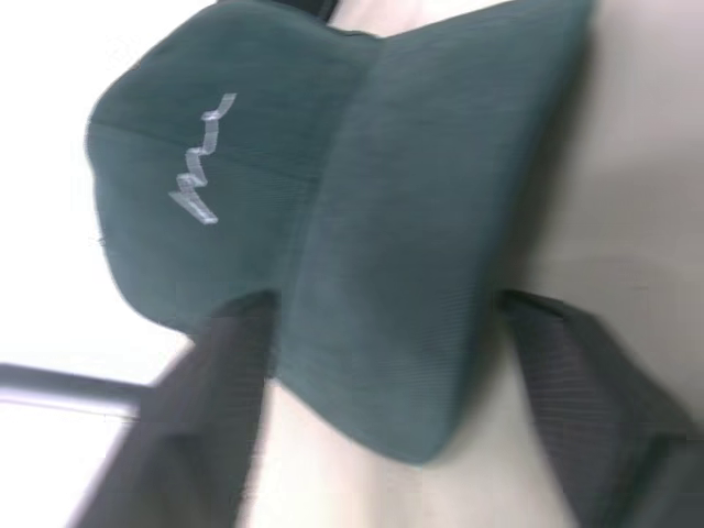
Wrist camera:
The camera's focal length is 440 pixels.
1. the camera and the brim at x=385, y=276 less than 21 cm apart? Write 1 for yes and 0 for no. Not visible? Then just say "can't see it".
1
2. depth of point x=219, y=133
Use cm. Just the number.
16.0
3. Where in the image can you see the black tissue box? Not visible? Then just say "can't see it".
can't see it
